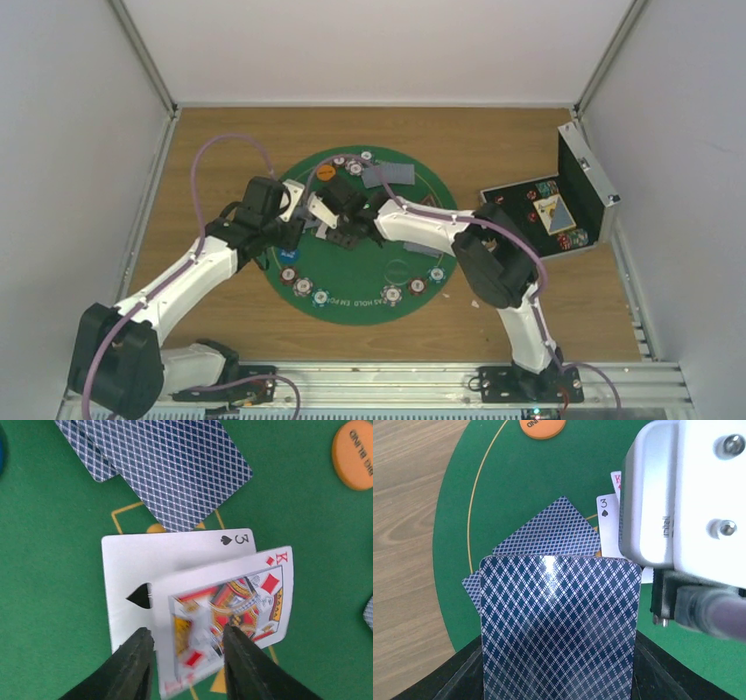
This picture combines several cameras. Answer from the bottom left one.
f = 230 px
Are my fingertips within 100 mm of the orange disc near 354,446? no
